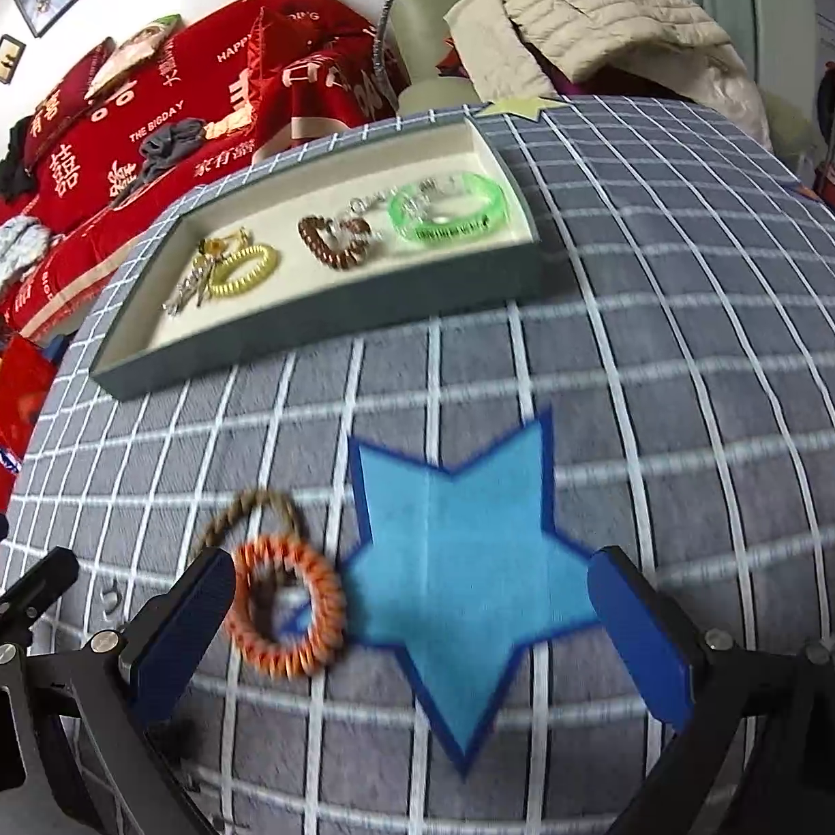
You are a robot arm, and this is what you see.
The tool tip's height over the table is 1.9 cm.
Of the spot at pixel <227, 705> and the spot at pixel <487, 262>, the spot at pixel <487, 262> is higher.
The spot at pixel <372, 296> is 2.3 cm above the table.
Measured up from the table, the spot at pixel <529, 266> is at 2.0 cm.
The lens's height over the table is 14.5 cm.
